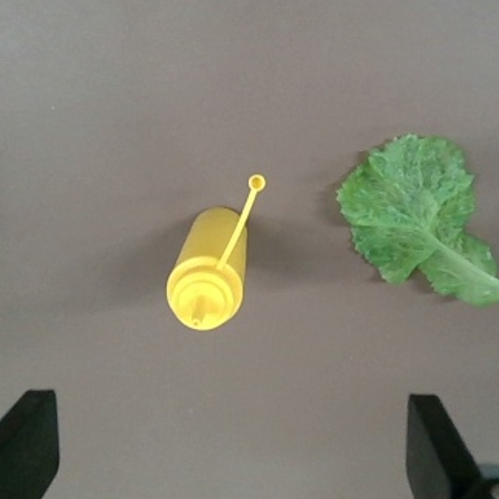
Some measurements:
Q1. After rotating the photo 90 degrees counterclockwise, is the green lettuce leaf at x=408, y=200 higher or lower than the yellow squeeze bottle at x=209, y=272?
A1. higher

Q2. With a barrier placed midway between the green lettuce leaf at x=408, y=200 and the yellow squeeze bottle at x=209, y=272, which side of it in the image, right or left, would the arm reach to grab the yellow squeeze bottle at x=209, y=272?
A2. left

